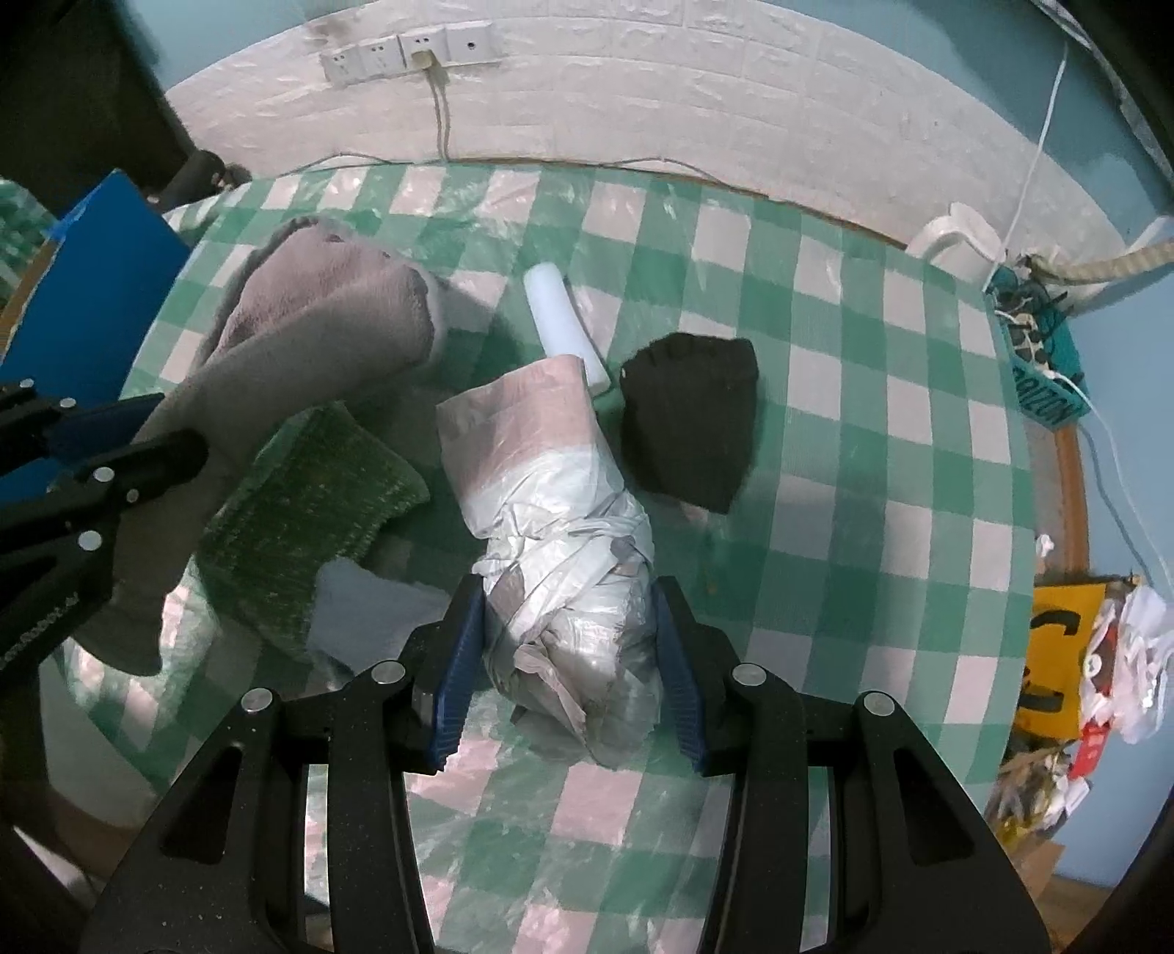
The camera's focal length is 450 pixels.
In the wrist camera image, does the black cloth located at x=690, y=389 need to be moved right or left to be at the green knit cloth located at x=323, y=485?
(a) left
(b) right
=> (a) left
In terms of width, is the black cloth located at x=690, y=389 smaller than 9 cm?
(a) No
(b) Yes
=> (b) Yes
